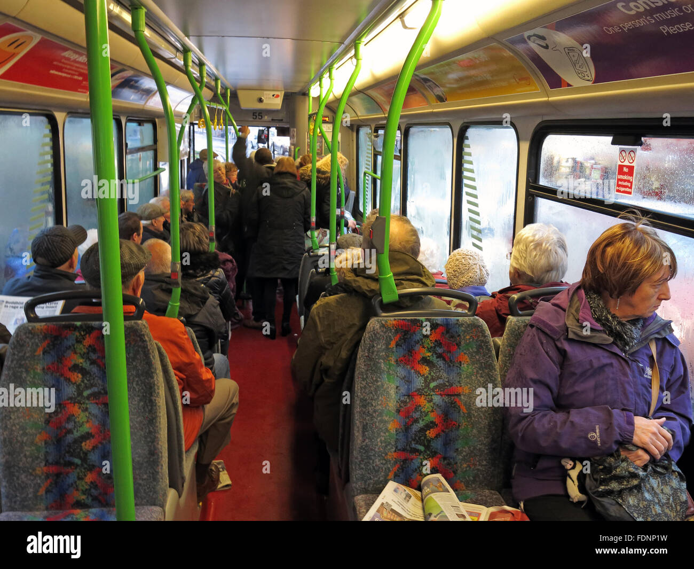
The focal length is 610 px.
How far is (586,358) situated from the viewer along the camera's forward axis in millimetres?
1861

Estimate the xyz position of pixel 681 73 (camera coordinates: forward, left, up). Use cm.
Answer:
(221, -122, 77)

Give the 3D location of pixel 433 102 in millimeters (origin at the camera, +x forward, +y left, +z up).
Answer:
(5449, -777, 1626)

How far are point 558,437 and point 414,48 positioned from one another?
4.37 ft

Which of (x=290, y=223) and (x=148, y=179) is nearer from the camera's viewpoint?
(x=290, y=223)

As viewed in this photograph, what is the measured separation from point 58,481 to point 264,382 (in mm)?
2826

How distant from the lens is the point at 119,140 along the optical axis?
20.9 feet

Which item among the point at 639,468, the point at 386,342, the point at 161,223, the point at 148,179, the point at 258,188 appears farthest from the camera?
the point at 148,179

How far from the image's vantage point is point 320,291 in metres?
4.18

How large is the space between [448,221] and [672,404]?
13.9 feet

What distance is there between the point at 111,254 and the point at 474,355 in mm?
1282

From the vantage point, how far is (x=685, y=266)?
252cm

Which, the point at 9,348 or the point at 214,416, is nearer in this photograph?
the point at 9,348

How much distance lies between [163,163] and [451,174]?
450 cm

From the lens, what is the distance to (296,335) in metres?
6.00

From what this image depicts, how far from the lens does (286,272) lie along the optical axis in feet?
19.2

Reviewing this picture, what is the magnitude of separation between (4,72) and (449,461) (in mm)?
2958

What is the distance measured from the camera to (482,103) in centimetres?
439

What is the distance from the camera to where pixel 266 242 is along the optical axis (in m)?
5.84

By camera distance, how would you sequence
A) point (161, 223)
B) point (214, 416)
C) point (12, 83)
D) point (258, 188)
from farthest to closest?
point (258, 188)
point (161, 223)
point (12, 83)
point (214, 416)

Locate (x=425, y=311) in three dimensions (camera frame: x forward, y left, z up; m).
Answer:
(2.13, -0.27, -0.10)

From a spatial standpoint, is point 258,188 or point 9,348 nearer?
point 9,348

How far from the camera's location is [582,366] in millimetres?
1862
